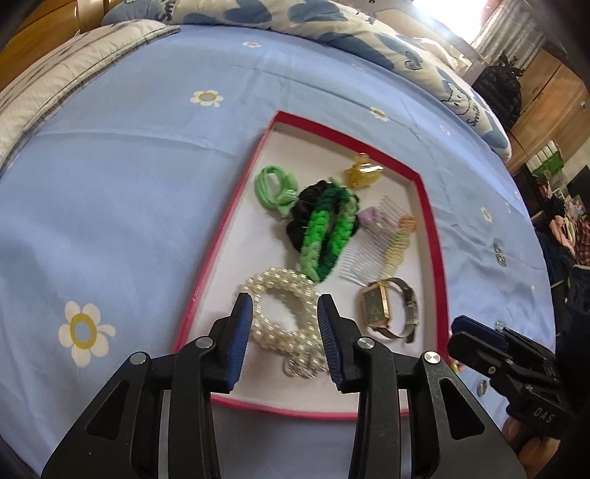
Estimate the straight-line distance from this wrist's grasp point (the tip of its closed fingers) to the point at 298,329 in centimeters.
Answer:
3.4

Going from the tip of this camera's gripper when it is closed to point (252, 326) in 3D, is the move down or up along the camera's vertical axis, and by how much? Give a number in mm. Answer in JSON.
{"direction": "down", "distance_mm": 19}

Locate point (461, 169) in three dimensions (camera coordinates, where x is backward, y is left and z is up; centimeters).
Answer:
(-40.5, -42.8, 17.7)

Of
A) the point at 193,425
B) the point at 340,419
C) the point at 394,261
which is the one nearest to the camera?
the point at 193,425

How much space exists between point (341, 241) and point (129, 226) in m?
0.17

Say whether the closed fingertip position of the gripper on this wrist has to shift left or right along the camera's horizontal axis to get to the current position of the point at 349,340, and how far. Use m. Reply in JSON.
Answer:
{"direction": "right", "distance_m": 0.026}

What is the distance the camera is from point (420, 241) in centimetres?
23.4

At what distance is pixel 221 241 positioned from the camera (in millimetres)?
160

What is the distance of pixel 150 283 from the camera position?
5.44 inches

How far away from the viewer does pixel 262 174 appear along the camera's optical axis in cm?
20.5

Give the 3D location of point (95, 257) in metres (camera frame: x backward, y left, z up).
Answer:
(-0.130, 0.146, -0.011)

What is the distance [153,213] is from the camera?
0.16 meters

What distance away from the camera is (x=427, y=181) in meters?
0.31

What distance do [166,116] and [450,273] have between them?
406 millimetres

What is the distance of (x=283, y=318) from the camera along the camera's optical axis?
0.15 meters

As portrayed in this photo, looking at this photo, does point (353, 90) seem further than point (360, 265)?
Yes

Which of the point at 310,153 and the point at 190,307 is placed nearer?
the point at 190,307

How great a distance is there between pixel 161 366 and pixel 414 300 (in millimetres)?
206

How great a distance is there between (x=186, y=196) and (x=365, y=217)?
170 millimetres

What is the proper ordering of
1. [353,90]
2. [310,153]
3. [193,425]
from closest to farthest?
[193,425], [310,153], [353,90]

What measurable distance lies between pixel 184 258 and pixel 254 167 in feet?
0.36

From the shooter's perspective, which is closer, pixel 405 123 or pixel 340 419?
pixel 340 419

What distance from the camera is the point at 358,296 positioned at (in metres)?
0.18

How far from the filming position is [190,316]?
0.12m

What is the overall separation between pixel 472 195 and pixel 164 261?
0.56 m

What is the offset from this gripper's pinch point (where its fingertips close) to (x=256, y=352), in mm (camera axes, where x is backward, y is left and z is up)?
(-7, 18, -38)

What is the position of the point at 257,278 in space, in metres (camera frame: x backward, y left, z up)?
(-0.154, 0.018, -0.024)
